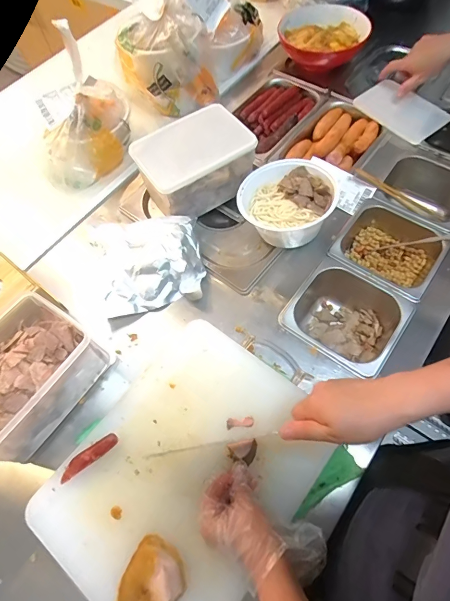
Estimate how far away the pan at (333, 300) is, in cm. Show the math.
Edge pixels: (298, 288), (395, 347)
Actual size ≈ 19.9 cm
Size in the image = √((395 - 298)² + (347 - 288)²) = 114 px
Focal length ≈ 370 px
Distance = focal length · actual size / size in the image = 370 · 19.9 / 114 = 64.6 cm
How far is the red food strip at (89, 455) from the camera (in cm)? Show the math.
Edge pixels: (60, 478), (117, 437)
Actual size ≈ 9.4 cm
Size in the image = √((117 - 60)² + (478 - 437)²) = 70 px
Distance = focal length · actual size / size in the image = 370 · 9.4 / 70 = 49.7 cm
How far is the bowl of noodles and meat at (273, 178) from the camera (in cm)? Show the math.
Edge pixels: (236, 200), (337, 200)
Actual size ≈ 18.4 cm
Size in the image = 337 - 236 = 101 px
Distance = focal length · actual size / size in the image = 370 · 18.4 / 101 = 67.4 cm
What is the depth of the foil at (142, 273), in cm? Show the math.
Edge pixels: (96, 282), (203, 264)
Actual size ≈ 19.0 cm
Size in the image = √((203 - 96)² + (282 - 264)²) = 109 px
Distance = focal length · actual size / size in the image = 370 · 19.0 / 109 = 64.5 cm
